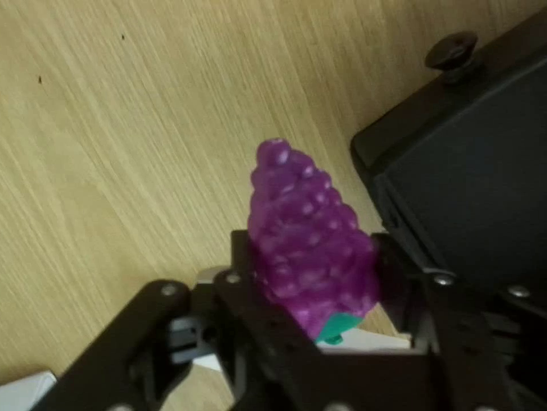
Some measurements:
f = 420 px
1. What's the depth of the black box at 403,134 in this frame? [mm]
213 mm
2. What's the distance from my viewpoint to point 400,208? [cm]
27.4 cm
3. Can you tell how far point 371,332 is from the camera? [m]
0.313 m
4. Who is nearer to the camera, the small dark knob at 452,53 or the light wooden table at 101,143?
the small dark knob
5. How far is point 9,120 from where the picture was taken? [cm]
27.1 cm
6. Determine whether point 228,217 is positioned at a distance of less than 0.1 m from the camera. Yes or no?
no
